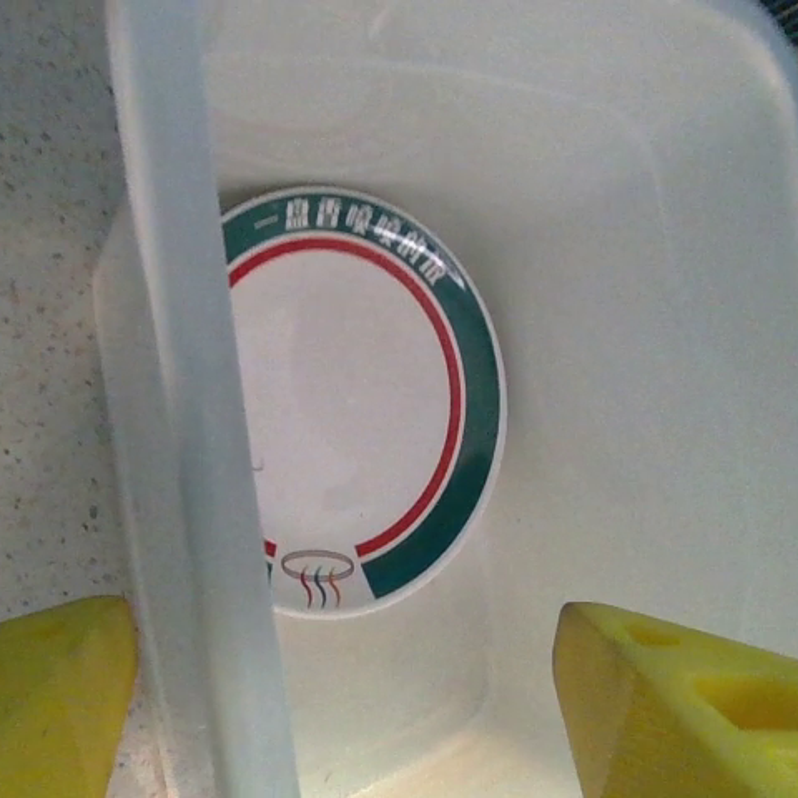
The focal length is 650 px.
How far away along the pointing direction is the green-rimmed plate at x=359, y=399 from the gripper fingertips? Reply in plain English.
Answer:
Projected onto the approach axis, the distance from the fingertips to the green-rimmed plate comes to 0.185 metres.
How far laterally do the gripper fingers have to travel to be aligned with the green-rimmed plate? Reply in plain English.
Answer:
The left-right offset of the green-rimmed plate with respect to the end effector is 0.007 metres right.
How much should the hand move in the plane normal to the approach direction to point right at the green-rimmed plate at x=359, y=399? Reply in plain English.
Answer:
To center the green-rimmed plate at x=359, y=399 on the tool axis, the gripper moves 0.007 metres right and 0.057 metres down.
